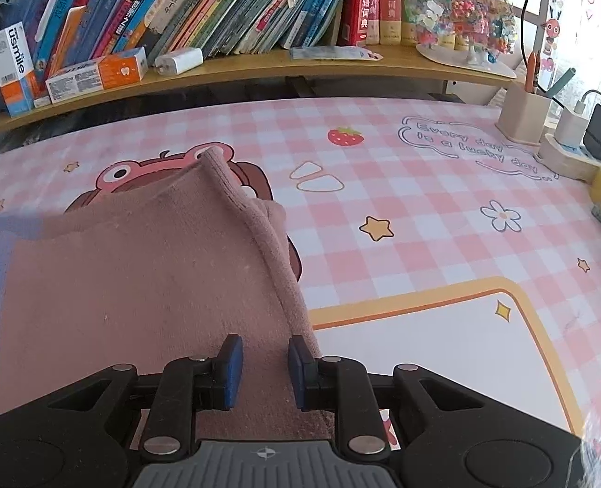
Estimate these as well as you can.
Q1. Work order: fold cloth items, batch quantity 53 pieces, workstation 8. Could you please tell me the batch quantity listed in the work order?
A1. 53 pieces

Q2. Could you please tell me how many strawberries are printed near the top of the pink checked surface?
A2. One strawberry

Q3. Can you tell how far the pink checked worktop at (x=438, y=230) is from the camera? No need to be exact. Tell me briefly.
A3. The camera is 26 centimetres from the pink checked worktop at (x=438, y=230).

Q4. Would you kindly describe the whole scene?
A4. A black gripper reaches over a table with a pink and white checked covering decorated with cartoon prints, and a brownish-pink cloth lies on the left side. Behind it, a wooden shelf holds a row of books, a few small boxes and a colourful ornament. A holder with pens and some small white items sit at the right edge.

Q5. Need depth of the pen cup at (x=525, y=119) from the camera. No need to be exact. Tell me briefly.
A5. I'd estimate 35 centimetres.

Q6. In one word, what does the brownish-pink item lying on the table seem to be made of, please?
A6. Fabric

